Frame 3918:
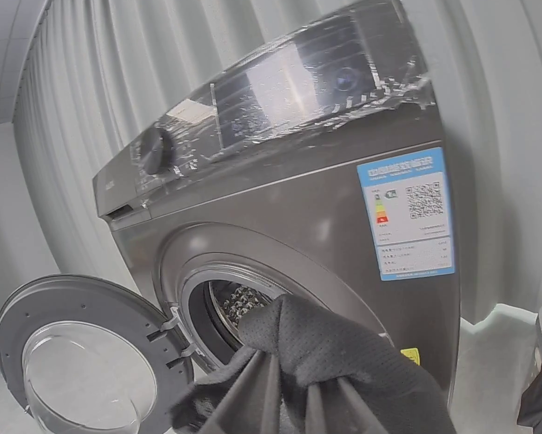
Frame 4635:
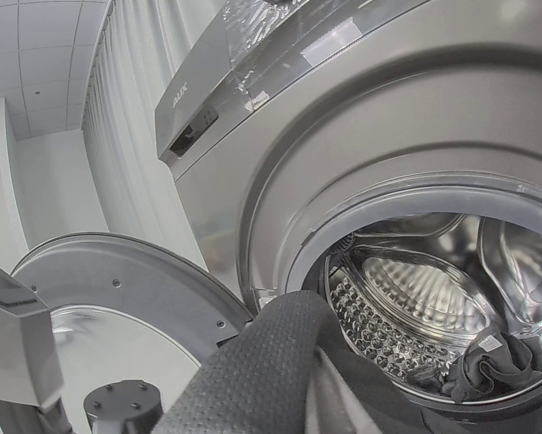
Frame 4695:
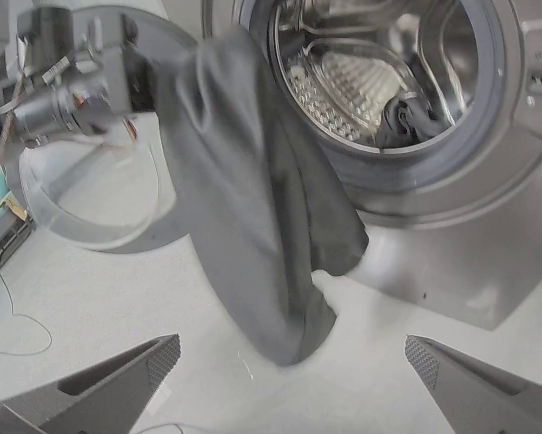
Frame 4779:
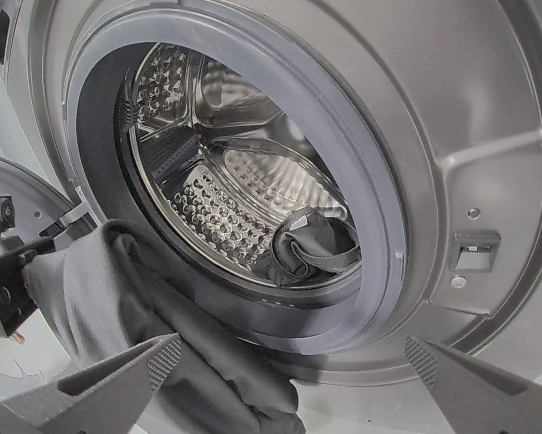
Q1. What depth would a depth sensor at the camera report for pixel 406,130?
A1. roughly 8.0 cm

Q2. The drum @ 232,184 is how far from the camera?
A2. roughly 56.0 cm

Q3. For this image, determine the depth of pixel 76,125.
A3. roughly 17.5 cm

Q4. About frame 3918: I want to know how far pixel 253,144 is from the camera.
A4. roughly 21.7 cm

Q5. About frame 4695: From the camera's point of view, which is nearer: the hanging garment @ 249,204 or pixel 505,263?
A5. the hanging garment @ 249,204

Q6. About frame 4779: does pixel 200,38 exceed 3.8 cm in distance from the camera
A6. yep

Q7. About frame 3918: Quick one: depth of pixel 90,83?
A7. roughly 115.6 cm

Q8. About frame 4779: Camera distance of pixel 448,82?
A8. roughly 6.2 cm

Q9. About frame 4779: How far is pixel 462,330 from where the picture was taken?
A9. roughly 12.2 cm

